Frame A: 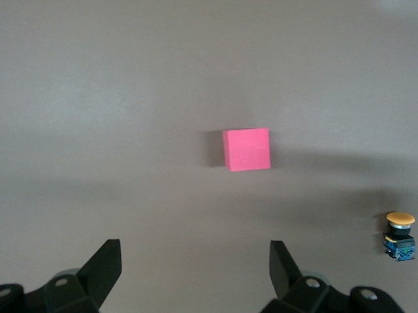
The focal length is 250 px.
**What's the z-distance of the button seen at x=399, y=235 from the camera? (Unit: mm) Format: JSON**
{"value_mm": 434}

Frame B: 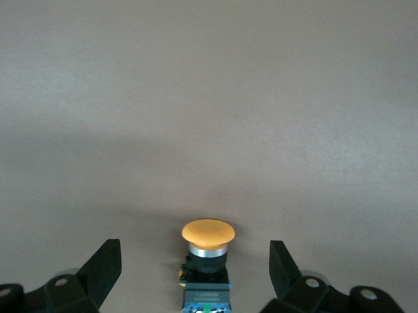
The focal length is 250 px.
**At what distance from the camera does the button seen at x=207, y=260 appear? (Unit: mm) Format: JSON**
{"value_mm": 179}

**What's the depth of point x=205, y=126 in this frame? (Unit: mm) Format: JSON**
{"value_mm": 201}

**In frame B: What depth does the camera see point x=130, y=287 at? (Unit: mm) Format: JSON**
{"value_mm": 207}

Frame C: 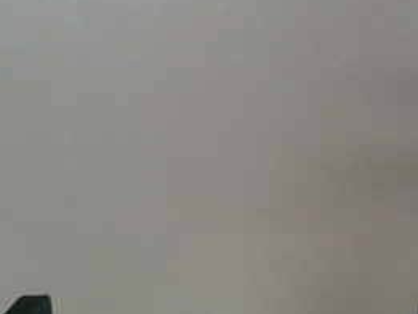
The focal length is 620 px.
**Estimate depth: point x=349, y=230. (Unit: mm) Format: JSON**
{"value_mm": 667}

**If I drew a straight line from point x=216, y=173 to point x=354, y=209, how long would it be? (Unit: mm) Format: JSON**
{"value_mm": 152}

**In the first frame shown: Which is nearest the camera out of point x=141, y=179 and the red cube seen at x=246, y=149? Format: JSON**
{"value": "red cube seen at x=246, y=149"}

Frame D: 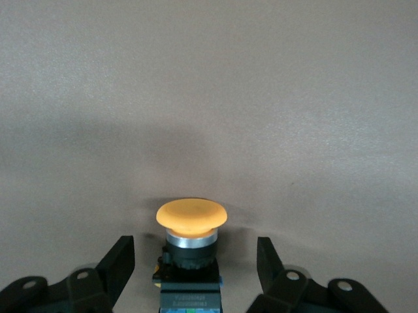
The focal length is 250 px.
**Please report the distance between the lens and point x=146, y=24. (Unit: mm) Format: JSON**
{"value_mm": 145}

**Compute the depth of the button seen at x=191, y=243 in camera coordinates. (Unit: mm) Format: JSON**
{"value_mm": 130}

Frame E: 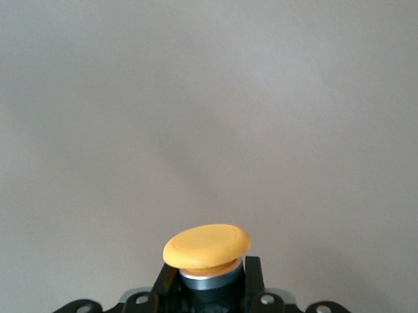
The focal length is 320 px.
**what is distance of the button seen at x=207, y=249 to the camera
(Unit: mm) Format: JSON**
{"value_mm": 128}

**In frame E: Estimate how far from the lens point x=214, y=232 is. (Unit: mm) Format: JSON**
{"value_mm": 144}

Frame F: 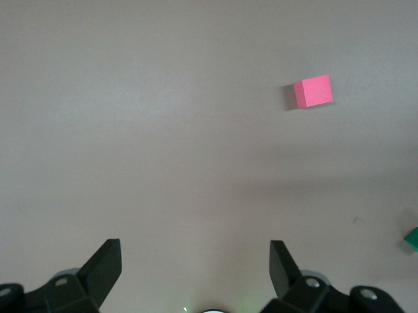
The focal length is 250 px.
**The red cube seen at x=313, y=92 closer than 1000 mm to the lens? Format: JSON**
{"value": true}

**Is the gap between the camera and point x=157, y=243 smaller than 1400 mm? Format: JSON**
{"value": true}

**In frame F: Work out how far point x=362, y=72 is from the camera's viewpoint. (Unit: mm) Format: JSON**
{"value_mm": 601}

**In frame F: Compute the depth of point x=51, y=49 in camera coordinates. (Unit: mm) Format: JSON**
{"value_mm": 607}

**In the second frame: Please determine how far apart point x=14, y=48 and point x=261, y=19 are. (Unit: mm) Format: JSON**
{"value_mm": 194}

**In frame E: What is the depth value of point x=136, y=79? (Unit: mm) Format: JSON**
{"value_mm": 424}

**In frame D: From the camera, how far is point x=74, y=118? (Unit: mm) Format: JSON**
{"value_mm": 149}

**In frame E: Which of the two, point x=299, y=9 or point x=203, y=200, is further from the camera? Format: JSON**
{"value": "point x=203, y=200"}

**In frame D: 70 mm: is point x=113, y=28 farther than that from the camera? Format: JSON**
{"value": true}

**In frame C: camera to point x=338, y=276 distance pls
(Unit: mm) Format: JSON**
{"value_mm": 682}

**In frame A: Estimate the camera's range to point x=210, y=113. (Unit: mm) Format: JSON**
{"value_mm": 412}

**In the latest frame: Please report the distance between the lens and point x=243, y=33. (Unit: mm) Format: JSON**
{"value_mm": 592}

